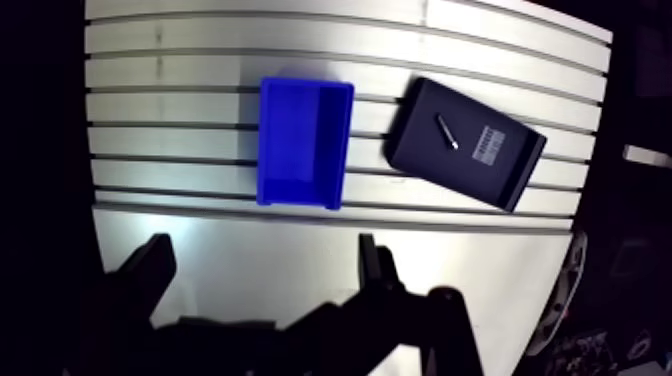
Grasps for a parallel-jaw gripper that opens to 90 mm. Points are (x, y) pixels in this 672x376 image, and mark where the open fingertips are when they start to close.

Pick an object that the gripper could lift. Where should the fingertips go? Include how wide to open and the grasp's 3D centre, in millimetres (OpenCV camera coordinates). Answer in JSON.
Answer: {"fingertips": [[243, 131], [287, 131]], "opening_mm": 53, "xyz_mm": [-80, -80, 451]}

